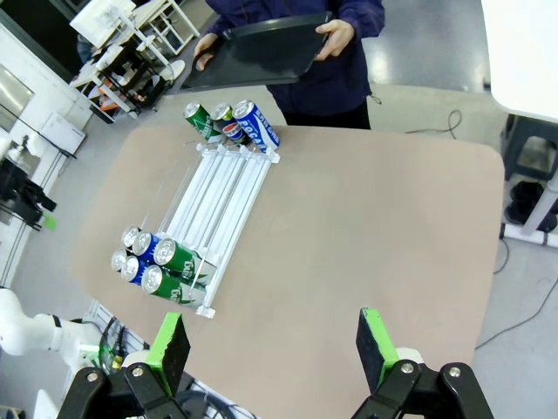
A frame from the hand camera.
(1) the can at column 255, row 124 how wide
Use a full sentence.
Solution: The real-world width of the can at column 255, row 124 is close to 0.049 meters.
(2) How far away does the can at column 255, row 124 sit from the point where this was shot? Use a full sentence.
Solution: Seen from the camera, the can at column 255, row 124 lies at a depth of 0.643 meters.
